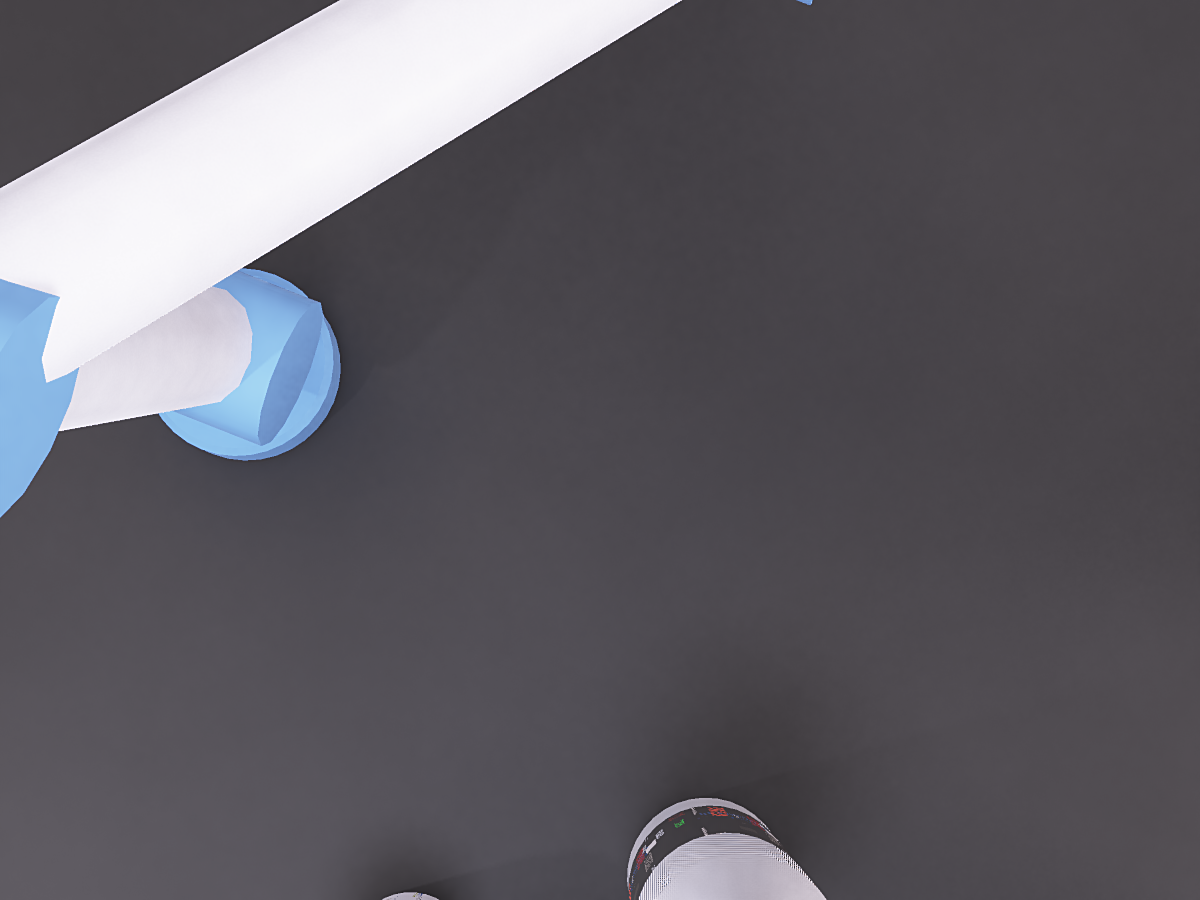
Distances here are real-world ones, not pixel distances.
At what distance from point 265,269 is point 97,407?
1.117 ft

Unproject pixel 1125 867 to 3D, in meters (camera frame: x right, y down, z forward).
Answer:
(0.293, 0.232, 0.945)

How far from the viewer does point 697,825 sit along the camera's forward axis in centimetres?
83.4

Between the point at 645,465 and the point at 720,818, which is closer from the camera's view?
the point at 720,818

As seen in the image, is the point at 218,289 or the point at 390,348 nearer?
the point at 218,289

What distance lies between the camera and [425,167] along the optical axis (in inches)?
38.67

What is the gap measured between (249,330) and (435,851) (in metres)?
0.313

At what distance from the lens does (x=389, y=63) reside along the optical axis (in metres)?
0.574

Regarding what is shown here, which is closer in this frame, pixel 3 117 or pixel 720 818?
pixel 720 818

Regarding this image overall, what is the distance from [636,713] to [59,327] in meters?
0.497

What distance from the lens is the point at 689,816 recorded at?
2.874ft

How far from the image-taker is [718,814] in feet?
2.846

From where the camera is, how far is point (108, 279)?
0.536 m

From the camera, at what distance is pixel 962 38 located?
39.02 inches

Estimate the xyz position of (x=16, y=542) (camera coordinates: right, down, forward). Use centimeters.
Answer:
(-33.0, 5.2, 96.0)

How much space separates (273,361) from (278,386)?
0.081 ft

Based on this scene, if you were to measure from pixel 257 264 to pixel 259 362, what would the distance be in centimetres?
15.5

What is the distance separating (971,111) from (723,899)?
50.9cm

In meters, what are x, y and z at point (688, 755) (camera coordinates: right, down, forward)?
(0.050, 0.171, 0.950)

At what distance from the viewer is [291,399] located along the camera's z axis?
90.0cm

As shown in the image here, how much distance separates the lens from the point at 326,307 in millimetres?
974
